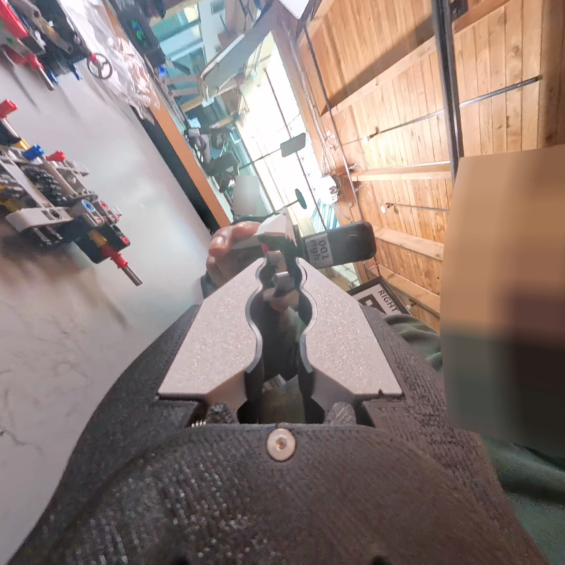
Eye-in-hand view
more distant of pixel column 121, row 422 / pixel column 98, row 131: Pixel column 98, row 131
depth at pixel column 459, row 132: 2.307 m
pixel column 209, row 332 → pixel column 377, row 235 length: 5.412 m
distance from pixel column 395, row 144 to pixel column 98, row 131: 4.431 m
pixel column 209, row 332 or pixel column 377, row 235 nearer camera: Pixel column 209, row 332
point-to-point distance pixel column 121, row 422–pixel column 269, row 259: 0.106 m
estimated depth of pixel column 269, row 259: 0.146 m
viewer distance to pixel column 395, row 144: 3.705 m
